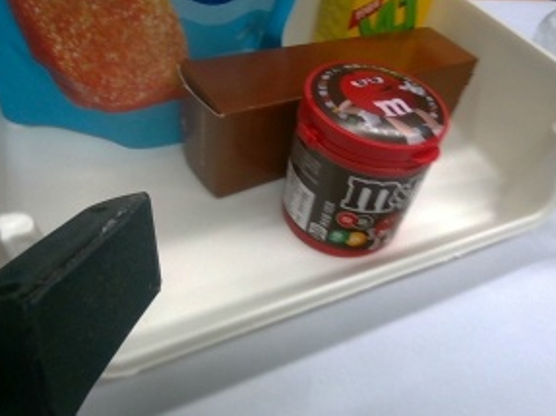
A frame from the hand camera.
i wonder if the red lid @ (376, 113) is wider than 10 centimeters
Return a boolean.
false
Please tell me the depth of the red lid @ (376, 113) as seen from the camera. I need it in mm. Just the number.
170
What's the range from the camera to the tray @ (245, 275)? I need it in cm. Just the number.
19.2
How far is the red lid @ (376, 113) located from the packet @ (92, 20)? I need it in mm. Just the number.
130
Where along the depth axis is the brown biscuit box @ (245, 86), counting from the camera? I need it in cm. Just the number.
19.9
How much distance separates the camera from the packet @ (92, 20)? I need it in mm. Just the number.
182
